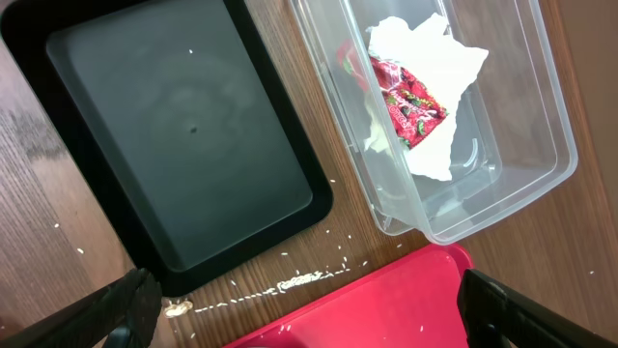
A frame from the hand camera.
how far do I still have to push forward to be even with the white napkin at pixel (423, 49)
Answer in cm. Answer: Approx. 28.7 centimeters.
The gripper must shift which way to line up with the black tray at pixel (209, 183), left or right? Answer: I'd say left.
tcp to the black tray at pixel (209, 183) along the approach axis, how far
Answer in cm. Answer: Roughly 20.9 centimeters.
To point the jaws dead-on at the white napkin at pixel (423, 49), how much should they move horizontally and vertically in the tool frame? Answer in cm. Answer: It's 12.2 centimeters right and 4.6 centimeters up.
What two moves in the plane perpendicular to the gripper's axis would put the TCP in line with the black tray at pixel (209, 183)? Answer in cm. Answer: Move 10.1 centimeters left and 7.5 centimeters down.
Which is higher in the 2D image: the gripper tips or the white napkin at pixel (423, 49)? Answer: In the 2D image, the white napkin at pixel (423, 49) appears higher than the gripper tips.
